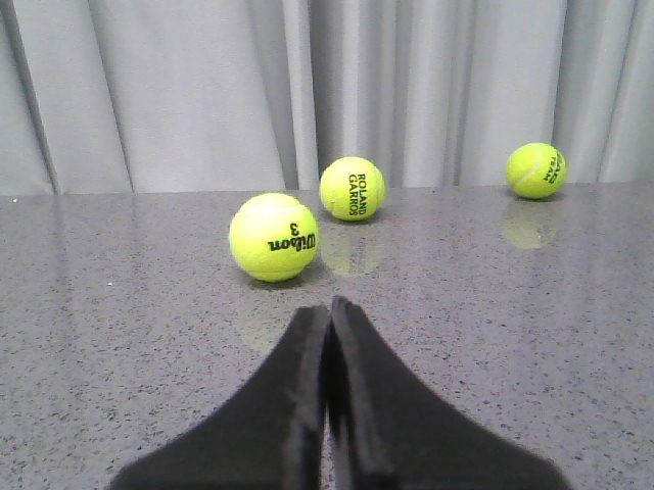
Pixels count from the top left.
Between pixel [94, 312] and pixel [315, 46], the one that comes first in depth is pixel [94, 312].
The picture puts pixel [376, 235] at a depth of 494mm.
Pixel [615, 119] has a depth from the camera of 663mm.
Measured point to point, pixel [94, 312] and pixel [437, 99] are 471mm apart.
